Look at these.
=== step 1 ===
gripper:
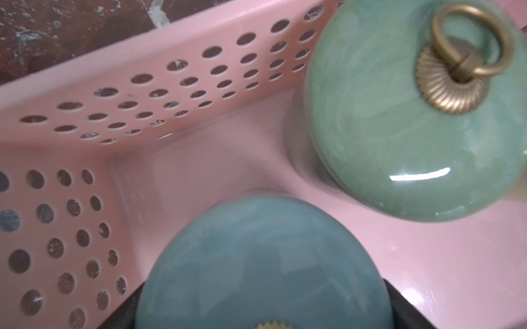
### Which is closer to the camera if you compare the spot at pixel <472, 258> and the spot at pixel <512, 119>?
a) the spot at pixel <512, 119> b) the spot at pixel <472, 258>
a

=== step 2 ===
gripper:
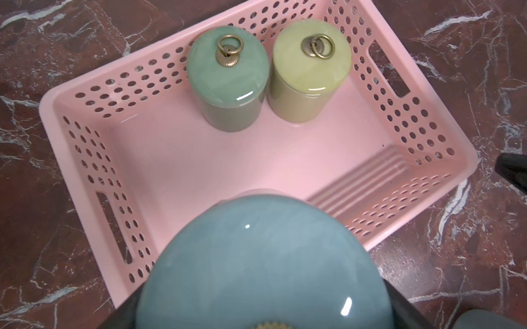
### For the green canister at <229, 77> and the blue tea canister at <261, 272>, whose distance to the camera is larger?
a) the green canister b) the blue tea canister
a

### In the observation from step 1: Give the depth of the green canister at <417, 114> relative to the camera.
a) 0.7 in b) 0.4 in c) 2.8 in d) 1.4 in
c

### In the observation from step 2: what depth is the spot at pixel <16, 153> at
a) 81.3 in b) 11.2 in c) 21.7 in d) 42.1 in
b

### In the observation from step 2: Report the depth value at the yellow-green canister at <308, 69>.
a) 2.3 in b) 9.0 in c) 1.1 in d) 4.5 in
b

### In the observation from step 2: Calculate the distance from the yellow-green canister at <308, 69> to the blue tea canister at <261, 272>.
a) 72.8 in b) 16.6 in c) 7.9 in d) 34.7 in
c

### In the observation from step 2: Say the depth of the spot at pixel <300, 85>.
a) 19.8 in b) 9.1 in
b

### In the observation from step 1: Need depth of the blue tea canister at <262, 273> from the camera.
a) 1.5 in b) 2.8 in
b

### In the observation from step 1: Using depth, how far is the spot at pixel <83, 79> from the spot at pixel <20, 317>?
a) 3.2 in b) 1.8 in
a

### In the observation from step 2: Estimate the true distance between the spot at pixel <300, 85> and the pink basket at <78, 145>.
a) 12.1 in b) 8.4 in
b

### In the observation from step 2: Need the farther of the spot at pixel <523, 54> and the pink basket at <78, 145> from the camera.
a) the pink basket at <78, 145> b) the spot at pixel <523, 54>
b

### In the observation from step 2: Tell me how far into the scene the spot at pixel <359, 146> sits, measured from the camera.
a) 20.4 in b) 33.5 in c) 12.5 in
c

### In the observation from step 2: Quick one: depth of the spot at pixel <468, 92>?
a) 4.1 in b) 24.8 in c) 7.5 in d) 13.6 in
d

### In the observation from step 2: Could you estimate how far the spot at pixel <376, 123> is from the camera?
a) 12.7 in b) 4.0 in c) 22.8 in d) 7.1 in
a

